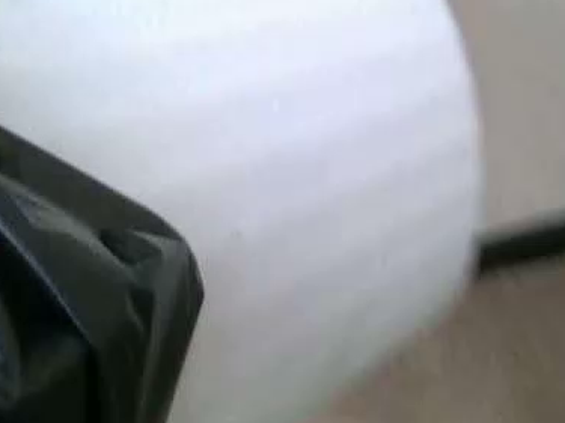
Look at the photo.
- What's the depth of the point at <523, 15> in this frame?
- Somewhere near 35.2 centimeters.
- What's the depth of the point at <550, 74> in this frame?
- 37.8 centimeters from the camera.
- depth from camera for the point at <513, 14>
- The point at <513, 14> sits about 35.5 centimeters away.
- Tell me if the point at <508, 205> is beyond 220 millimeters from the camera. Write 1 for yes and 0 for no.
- 1
